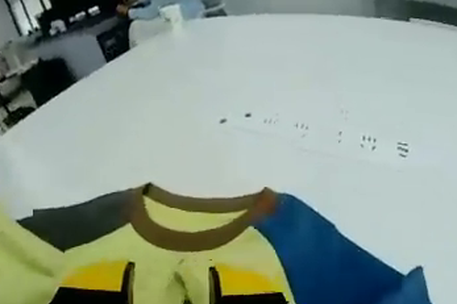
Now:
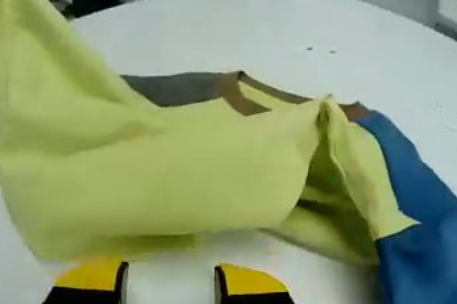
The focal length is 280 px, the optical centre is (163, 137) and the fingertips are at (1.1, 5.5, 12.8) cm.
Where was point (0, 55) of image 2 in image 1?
out of view
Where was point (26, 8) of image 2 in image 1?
out of view
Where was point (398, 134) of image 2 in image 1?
[312, 219]
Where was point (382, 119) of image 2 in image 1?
[294, 204]
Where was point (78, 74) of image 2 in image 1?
out of view
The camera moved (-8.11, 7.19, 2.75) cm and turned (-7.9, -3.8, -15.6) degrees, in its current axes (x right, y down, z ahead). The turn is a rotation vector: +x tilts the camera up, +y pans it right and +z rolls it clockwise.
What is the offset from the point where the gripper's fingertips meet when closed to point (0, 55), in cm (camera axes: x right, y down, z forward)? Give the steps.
Match in image 1: out of view, so can't triangulate
Estimated depth ≈ 18.3 cm
Right of the camera ≈ -12.6 cm
Down from the camera ≈ -6.3 cm
From the fingertips = (right, down, depth) − fingertips = (-12.6, -6.3, 18.3) − (1.1, 5.5, 12.8) = (-13.7, -11.8, 5.5) cm
Is that point where the fingertips would close? no
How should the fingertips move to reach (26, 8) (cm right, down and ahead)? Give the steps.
Match in image 1: out of view, so can't triangulate
Estimated depth ≈ 18.7 cm
Right of the camera ≈ -11.0 cm
Down from the camera ≈ -10.3 cm
From the fingertips = (right, down, depth) − fingertips = (-11.0, -10.3, 18.7) − (1.1, 5.5, 12.8) = (-12.1, -15.8, 5.9) cm
Is that point where the fingertips would close? no
